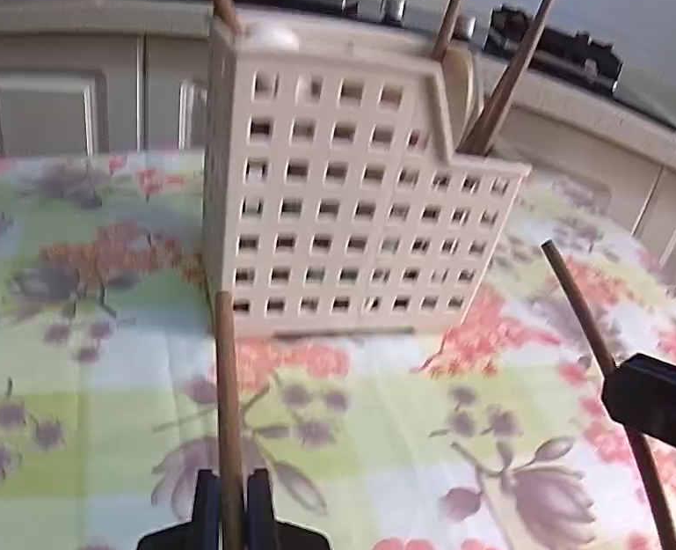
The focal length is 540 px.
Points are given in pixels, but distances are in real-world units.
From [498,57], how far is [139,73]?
501 millimetres

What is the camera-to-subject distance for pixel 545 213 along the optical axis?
0.507m

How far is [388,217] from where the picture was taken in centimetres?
24.7

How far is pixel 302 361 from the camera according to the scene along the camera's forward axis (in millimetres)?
267

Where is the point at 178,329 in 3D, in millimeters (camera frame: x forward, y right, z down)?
(268, -81, 27)

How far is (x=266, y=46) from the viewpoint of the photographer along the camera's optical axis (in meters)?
0.185

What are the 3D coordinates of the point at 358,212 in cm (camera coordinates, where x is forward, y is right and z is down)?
(24.5, 0.9, -2.8)

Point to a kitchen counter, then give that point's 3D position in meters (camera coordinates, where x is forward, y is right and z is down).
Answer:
[61,14], at (0.648, -0.372, -0.394)

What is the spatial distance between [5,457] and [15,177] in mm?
275

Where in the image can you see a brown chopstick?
(232, 392)

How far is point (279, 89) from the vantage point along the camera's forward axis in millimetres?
196

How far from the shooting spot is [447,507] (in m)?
0.213

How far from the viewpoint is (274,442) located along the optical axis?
22.3 centimetres

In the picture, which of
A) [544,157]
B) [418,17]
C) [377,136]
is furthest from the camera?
[418,17]

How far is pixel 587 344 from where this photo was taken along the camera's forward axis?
0.339 meters

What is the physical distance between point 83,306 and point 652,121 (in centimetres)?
75.5

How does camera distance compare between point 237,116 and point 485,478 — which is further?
point 485,478

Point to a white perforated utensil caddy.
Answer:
(351,216)

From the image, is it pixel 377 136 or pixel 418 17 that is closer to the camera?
pixel 377 136

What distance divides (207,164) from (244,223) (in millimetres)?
59
